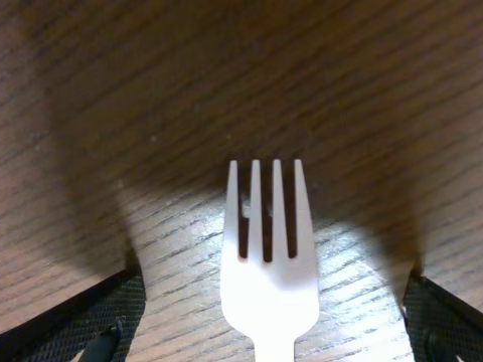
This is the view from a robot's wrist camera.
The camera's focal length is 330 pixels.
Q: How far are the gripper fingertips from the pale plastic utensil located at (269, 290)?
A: about 1.1 cm
